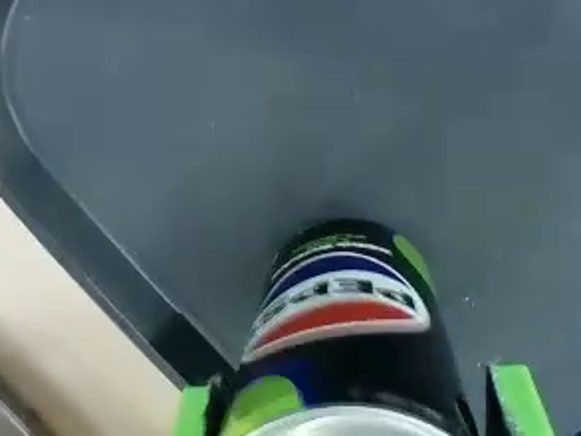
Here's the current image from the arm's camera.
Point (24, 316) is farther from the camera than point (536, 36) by 4.3 cm.
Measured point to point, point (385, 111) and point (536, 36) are 5.1 cm apart.
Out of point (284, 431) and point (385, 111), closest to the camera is point (284, 431).
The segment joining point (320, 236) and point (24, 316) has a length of 11.3 cm.
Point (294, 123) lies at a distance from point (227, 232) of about 4.1 cm.
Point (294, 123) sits 21.4 cm from the camera.
